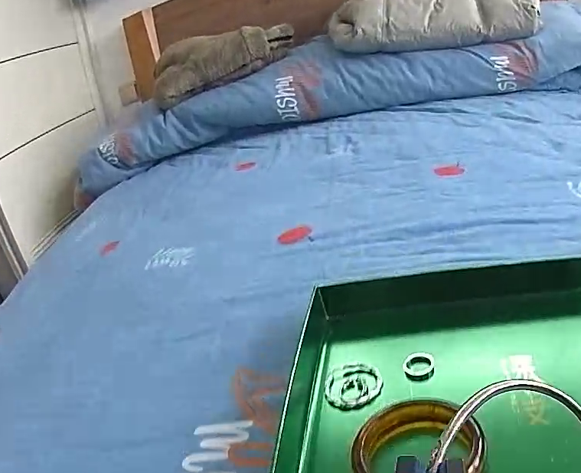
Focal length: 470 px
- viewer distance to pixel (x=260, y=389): 339 millimetres
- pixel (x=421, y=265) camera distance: 440 millimetres
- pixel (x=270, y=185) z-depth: 795 millimetres
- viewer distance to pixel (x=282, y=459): 238 millimetres
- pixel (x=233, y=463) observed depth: 281 millimetres
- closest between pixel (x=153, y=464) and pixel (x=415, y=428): Pixel (x=415, y=428)
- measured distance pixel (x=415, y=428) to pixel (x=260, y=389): 127 millimetres
